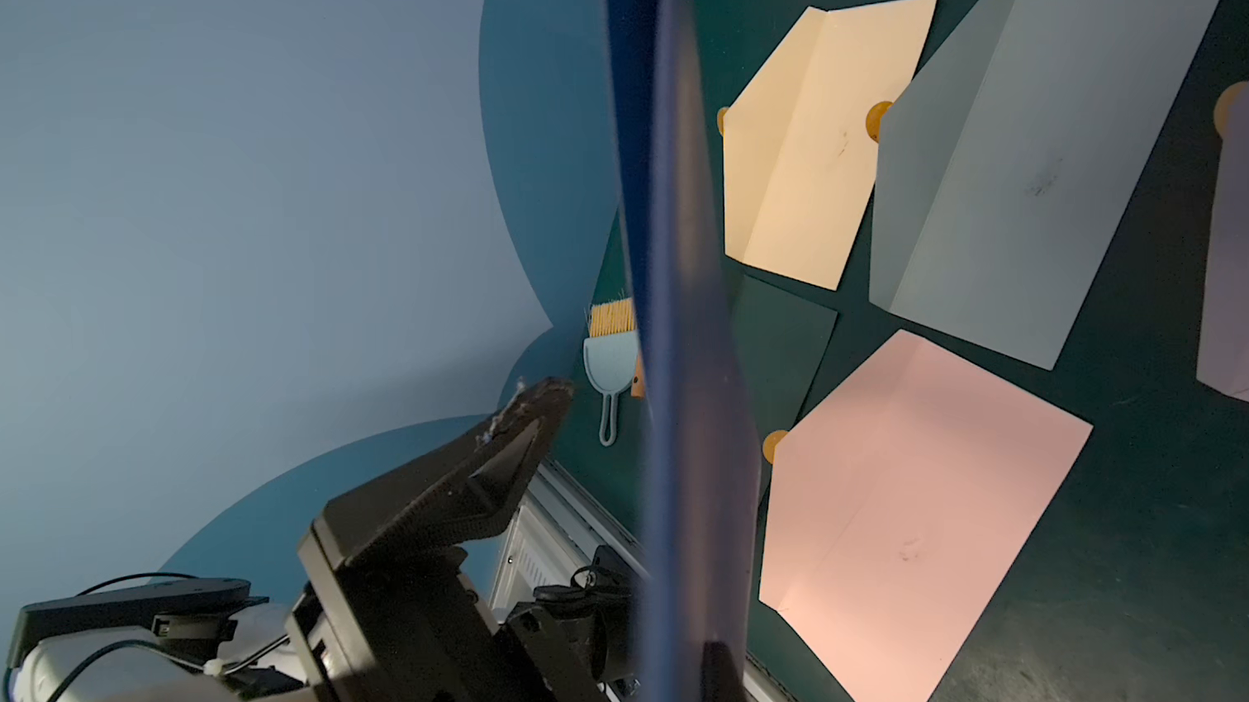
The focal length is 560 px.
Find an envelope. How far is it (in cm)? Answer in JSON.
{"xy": [797, 142], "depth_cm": 49.6}
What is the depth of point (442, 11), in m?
0.58
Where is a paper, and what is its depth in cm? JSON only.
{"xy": [1023, 125], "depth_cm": 35.8}
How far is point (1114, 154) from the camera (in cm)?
31.9
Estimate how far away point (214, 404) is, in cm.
56.3
